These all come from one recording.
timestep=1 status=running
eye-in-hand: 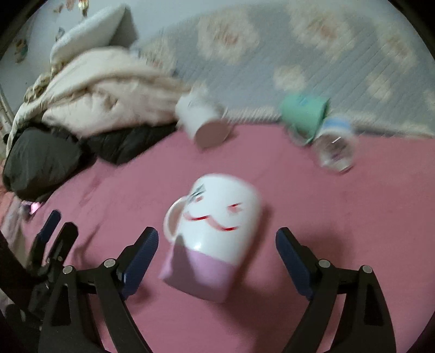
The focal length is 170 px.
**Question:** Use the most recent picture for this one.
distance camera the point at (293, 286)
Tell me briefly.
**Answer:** Roughly 0.138 m.

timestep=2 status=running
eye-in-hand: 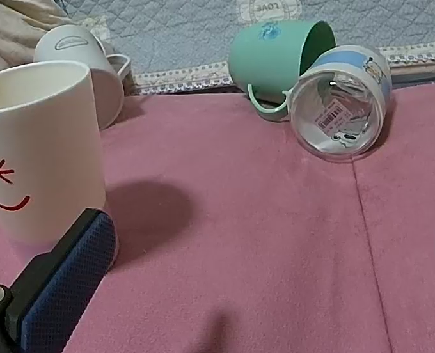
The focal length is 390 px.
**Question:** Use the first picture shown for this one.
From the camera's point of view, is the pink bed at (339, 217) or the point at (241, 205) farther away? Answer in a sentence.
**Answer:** The pink bed at (339, 217) is the farther one.

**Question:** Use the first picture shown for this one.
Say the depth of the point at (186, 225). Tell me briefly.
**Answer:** Maybe 0.141 m.

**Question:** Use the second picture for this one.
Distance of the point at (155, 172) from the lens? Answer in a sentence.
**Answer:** The depth is 0.302 m.

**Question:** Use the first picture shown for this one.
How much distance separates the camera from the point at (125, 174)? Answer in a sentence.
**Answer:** The point at (125, 174) sits about 0.325 m away.

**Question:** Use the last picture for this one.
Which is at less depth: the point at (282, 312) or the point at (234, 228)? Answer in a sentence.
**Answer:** That would be the point at (282, 312).

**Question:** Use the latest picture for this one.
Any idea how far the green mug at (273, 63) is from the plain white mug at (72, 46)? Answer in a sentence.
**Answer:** The distance is about 0.206 m.

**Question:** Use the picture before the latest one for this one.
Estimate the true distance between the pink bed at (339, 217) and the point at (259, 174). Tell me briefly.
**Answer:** Straight line: 0.144 m.

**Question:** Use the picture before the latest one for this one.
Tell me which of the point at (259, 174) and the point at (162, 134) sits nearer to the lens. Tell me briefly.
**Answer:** Going with the point at (259, 174).

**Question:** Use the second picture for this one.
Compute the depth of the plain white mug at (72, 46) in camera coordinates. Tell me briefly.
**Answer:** Depth: 0.368 m.

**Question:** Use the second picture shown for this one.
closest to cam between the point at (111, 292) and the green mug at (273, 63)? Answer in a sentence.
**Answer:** It looks like the point at (111, 292) is nearer.

